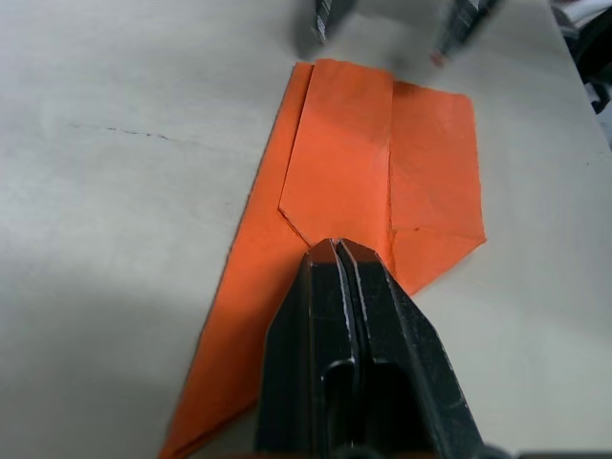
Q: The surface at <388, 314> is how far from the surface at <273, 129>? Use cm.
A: 8.3 centimetres.
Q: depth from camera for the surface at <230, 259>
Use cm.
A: 9.9 centimetres.
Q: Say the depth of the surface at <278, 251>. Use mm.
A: 102 millimetres.
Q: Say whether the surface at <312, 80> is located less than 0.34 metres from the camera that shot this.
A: Yes.
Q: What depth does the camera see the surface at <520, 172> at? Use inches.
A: 5.2 inches.
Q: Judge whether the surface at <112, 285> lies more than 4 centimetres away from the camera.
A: Yes.
